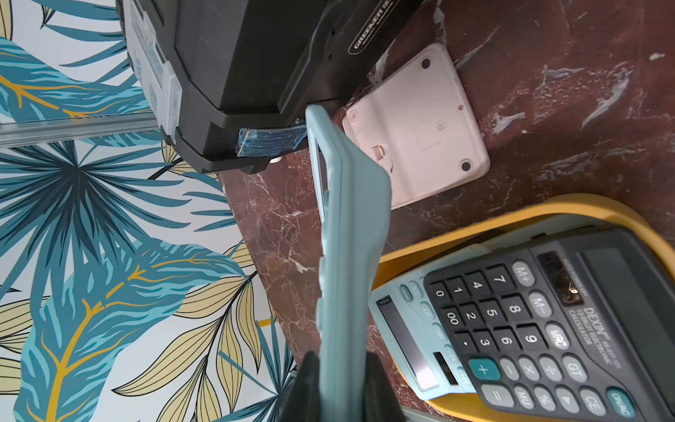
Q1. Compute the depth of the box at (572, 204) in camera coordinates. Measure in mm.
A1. Approximately 155 mm.

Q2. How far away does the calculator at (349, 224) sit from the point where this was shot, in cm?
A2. Somewhere near 9.7 cm.

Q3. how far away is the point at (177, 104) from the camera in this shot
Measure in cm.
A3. Close to 24.7 cm.

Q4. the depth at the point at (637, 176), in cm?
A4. That's 17.8 cm.

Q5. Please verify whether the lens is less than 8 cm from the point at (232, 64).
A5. No

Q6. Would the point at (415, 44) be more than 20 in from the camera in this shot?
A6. No

